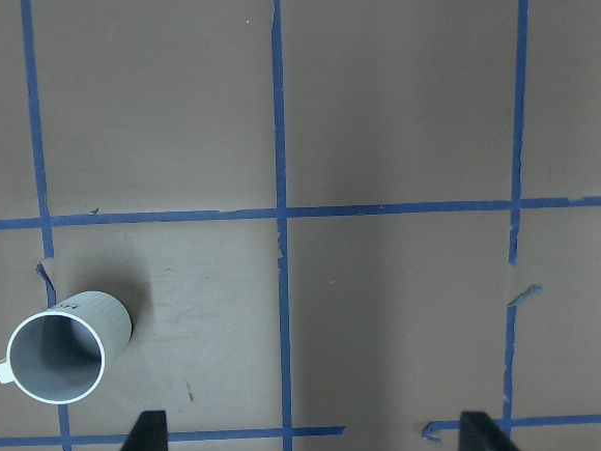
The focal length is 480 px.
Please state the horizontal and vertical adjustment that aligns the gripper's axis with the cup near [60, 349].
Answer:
left 0.227m and down 0.078m
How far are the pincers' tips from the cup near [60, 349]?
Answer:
0.393m
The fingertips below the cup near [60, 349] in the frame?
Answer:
yes
